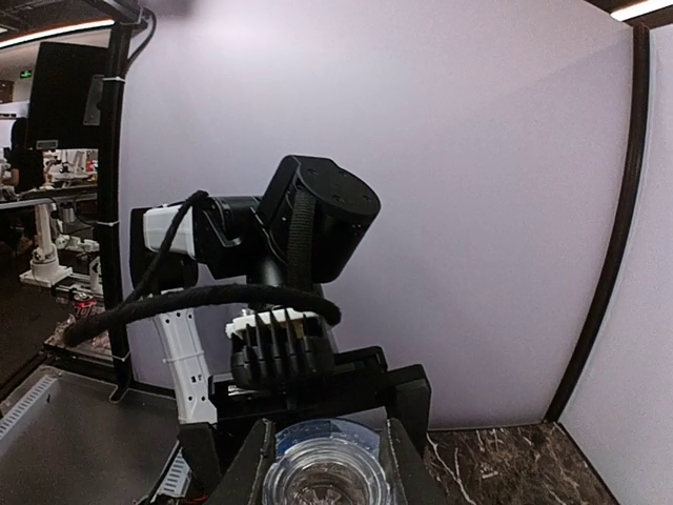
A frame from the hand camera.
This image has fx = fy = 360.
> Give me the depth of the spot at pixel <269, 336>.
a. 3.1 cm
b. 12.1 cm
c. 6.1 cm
b. 12.1 cm
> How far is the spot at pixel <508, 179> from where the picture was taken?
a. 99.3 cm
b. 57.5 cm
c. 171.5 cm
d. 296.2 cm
b. 57.5 cm
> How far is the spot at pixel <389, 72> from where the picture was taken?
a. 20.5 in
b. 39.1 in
a. 20.5 in
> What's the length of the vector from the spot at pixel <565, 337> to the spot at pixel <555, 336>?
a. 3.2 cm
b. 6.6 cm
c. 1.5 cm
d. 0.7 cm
a. 3.2 cm
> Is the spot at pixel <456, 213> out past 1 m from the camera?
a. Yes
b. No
b. No
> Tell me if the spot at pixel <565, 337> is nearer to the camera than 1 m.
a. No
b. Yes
b. Yes
